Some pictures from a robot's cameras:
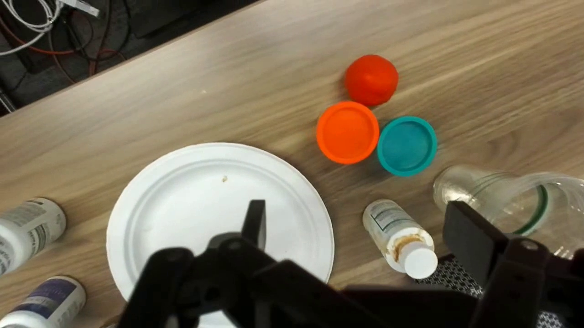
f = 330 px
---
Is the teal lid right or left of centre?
right
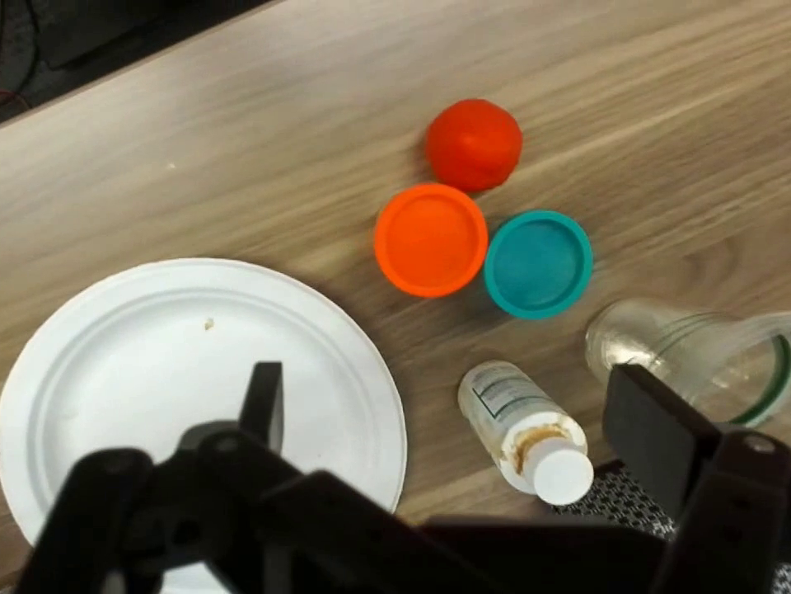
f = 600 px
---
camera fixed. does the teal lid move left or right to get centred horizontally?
left
